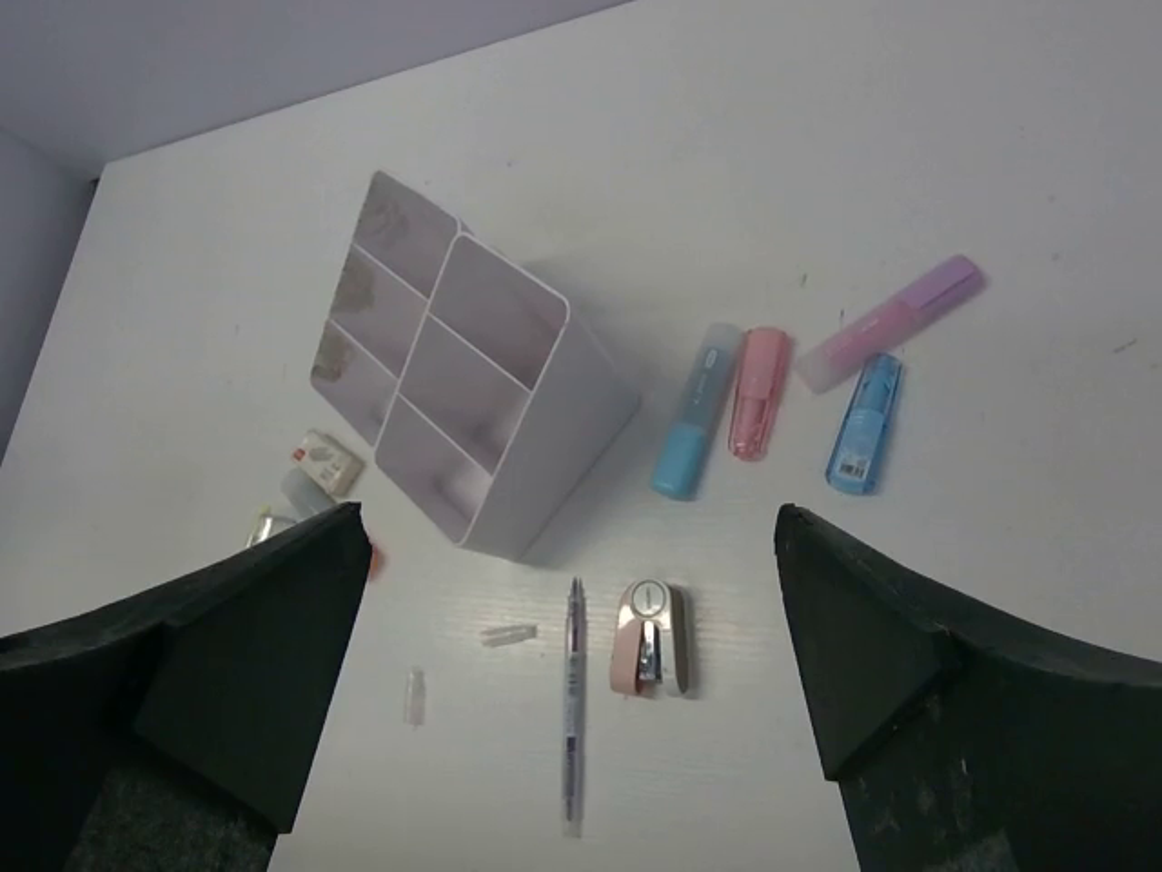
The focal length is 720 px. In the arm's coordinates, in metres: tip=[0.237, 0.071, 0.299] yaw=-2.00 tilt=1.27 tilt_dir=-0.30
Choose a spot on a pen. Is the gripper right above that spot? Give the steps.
Pen: at (574, 618)
Spot straight below the gripper: (789, 638)
Offset right in the picture ≈ -0.130 m
Offset up in the picture ≈ 0.017 m
Picture right, in the arm's axes = (cos(yaw), sin(yaw)) = (cos(-2.00), sin(-2.00)) = (-0.416, -0.909)
Picture up, in the arm's axes = (-sin(yaw), cos(yaw)) = (0.909, -0.416)
Move = offset right · picture right + offset up · picture up = -0.130 · (-0.416, -0.909) + 0.017 · (0.909, -0.416) = (0.070, 0.111) m
Target = tip + move = (0.237, 0.071) + (0.070, 0.111) = (0.307, 0.182) m
Length of the move = √(0.070² + 0.111²) = 0.131 m
Lined up (within 0.02 m)? 0.131 ≥ 0.02, so no
